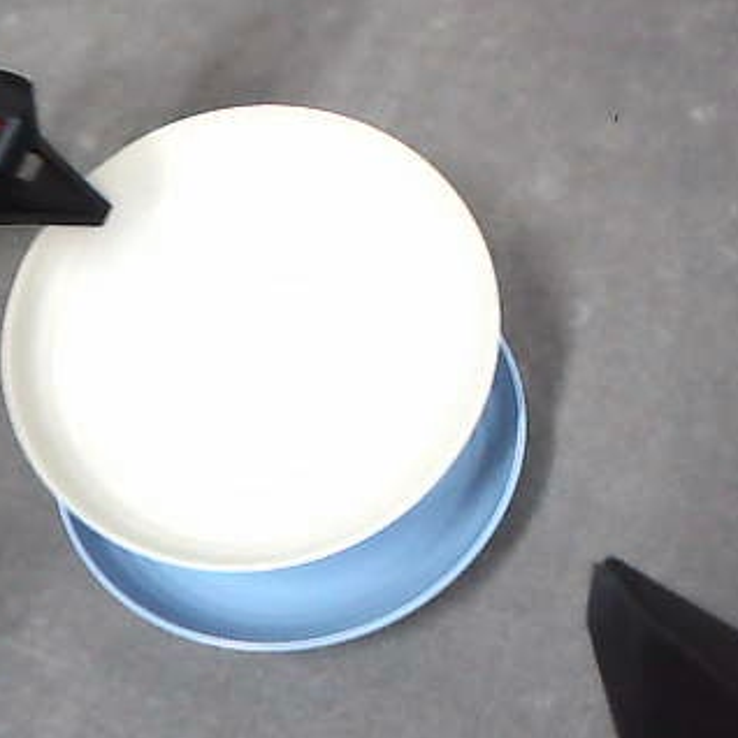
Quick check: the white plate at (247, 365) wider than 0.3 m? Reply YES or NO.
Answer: NO
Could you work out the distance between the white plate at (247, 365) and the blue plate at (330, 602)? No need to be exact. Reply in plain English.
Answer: My estimate is 0.10 m.
